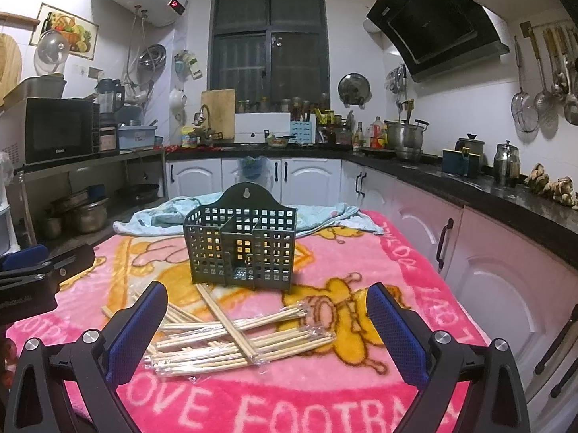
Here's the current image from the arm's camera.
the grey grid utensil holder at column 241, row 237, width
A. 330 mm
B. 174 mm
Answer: B
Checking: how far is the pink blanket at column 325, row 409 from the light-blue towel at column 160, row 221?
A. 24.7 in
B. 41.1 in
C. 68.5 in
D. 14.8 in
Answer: A
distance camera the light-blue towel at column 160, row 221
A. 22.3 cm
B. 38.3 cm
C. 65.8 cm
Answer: C
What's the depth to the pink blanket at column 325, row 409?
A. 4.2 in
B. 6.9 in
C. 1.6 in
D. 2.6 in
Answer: B
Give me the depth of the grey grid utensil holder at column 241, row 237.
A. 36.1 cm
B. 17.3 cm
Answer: A
